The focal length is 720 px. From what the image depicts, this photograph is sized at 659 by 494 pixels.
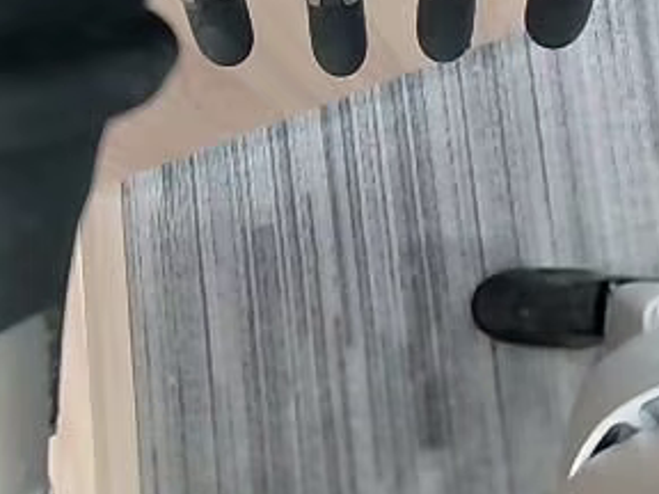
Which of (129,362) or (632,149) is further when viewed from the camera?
(129,362)

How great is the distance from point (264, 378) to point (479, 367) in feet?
0.633

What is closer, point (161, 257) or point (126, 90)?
point (126, 90)

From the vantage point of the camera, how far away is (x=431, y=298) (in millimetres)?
630

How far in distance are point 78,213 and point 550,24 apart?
146 mm

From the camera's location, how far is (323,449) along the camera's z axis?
64.6 centimetres

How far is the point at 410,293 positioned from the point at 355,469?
0.528ft

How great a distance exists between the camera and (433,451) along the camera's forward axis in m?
0.622

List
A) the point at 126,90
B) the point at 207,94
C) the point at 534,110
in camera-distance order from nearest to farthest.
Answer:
the point at 126,90 → the point at 207,94 → the point at 534,110

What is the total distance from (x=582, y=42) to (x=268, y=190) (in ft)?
0.996

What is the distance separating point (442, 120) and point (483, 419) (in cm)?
26.0

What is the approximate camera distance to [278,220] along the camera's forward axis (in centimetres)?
66.9

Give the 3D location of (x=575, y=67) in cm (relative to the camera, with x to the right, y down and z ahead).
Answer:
(20.9, -15.3, 61.3)

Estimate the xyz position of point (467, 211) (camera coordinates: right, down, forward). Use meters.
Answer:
(0.120, -0.031, 0.627)

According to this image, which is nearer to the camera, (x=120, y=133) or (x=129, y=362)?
(x=120, y=133)

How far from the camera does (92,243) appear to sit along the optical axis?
26.53 inches

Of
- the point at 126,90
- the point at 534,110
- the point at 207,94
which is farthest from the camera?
the point at 534,110

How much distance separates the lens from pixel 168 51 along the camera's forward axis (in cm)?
6.2

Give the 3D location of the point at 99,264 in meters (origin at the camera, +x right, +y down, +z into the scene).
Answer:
(-0.220, 0.016, 0.684)

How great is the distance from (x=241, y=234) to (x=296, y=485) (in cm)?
23.2

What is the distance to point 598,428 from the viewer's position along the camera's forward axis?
0.252m

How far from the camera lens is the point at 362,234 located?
648 mm

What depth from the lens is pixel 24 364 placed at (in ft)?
0.207
